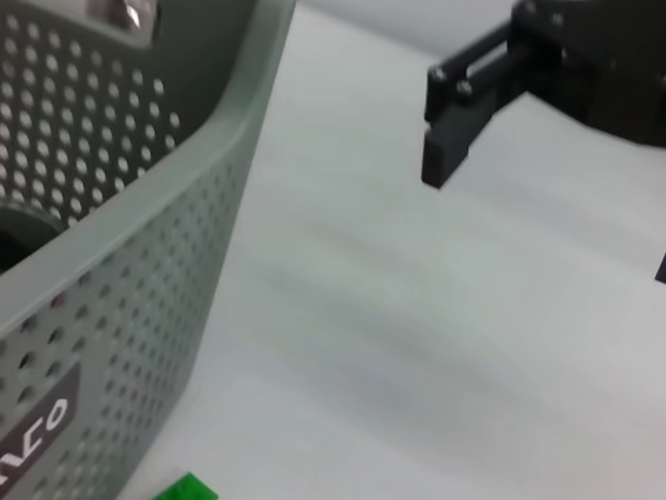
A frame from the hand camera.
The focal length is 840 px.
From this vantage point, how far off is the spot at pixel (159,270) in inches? I'd estimate 9.4 inches.
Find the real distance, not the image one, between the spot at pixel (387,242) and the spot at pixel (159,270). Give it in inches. Looks like 11.4 inches.
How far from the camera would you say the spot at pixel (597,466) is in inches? It's 15.7 inches away.
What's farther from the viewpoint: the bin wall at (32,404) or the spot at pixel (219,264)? That would be the spot at pixel (219,264).
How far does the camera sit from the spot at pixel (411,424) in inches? Its depth is about 15.2 inches.
